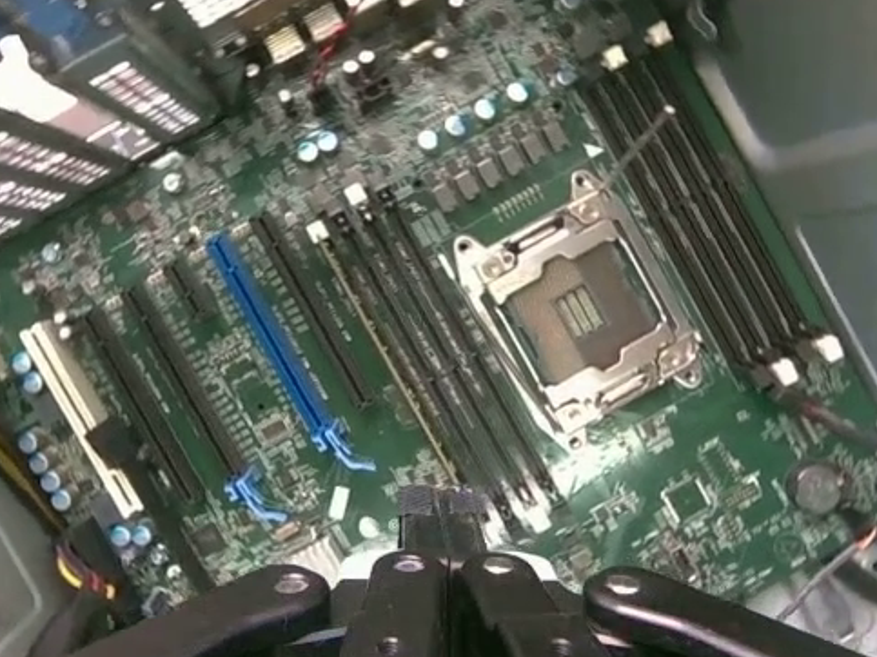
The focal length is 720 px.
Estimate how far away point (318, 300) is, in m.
0.291
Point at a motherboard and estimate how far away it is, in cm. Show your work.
Pixel: (476, 253)
Opposite edges: (111, 535), (743, 170)
Size in pixels = sqrt((743 - 111)^2 + (535 - 170)^2) = 730 px
Physical size ≈ 30.4 cm
Distance from the camera = focal length * physical size / size in pixels = 720 * 30.4 / 730 = 30.0 cm
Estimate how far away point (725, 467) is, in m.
0.301
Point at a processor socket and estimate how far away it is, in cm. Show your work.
Pixel: (576, 303)
Opposite edges: (532, 224), (630, 400)
Size in pixels = sqrt((630 - 532)^2 + (400 - 224)^2) = 201 px
Physical size ≈ 8.3 cm
Distance from the camera = focal length * physical size / size in pixels = 720 * 8.3 / 201 = 29.7 cm
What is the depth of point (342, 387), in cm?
29.9
